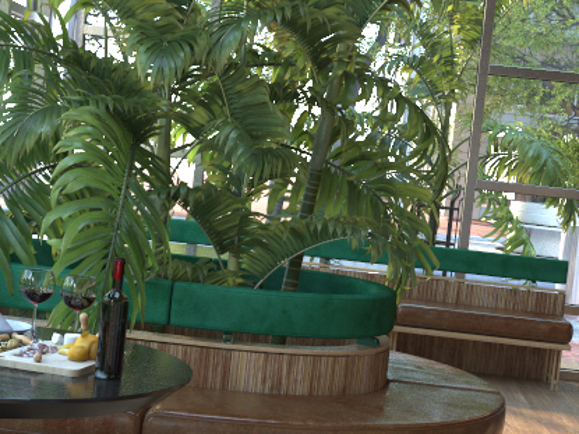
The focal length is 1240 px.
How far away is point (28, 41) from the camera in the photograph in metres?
5.03

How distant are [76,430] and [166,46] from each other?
1430 millimetres

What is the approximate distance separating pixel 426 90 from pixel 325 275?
11.5 ft

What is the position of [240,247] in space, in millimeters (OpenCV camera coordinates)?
(-203, 127, 5123)

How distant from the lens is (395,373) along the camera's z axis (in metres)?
5.34

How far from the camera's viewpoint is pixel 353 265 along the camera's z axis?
8.89 meters

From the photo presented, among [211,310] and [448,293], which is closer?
[211,310]

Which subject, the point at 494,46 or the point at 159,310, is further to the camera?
the point at 494,46

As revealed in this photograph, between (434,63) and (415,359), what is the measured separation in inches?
138

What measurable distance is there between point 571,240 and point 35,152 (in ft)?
16.0

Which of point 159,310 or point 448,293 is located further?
point 448,293

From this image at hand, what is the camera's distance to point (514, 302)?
28.4ft

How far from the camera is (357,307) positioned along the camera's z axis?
186 inches

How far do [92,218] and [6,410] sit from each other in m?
1.58

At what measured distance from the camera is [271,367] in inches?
181

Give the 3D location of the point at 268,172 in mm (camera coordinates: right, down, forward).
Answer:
(-78, -164, 4539)

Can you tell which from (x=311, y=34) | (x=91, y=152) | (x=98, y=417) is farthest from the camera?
(x=311, y=34)

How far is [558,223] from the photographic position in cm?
880

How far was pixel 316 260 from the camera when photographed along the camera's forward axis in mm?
8899

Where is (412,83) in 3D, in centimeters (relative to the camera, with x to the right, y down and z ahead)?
(87, -95, 881)

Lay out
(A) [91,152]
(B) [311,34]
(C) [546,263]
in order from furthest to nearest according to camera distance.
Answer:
1. (C) [546,263]
2. (B) [311,34]
3. (A) [91,152]

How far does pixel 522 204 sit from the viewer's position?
8799mm

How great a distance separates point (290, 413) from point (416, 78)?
4942mm
